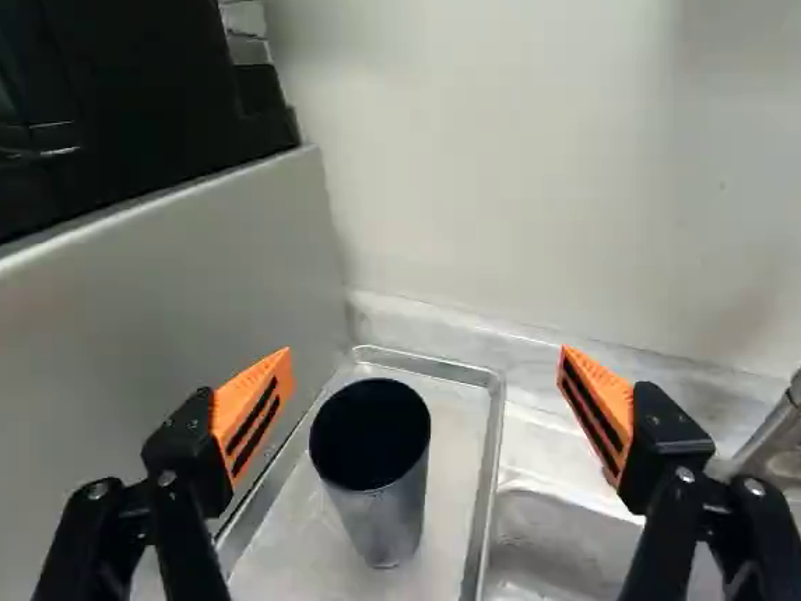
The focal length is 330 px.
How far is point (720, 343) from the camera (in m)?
0.376
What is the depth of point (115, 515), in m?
0.098
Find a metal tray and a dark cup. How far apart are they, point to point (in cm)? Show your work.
Metal tray: at (284, 545), depth ≈ 31.9 cm
Dark cup: at (371, 432), depth ≈ 29.6 cm
Difference in the image plane ≈ 15.0 cm
Depth difference = 31.9 − 29.6 = 2.3 cm
Straight-line distance = √(difference in the image plane² + depth difference²) = √(15.0² + 2.3²) = 15.2 cm
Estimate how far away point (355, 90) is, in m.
0.366
